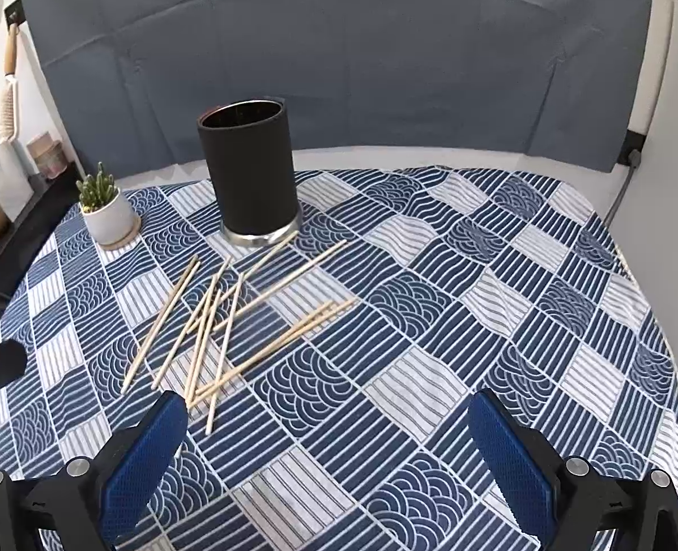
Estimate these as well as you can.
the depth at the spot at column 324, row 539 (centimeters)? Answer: 21.2 centimeters.
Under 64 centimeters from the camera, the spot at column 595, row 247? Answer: Yes.
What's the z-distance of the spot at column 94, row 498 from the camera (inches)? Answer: 2.0 inches.
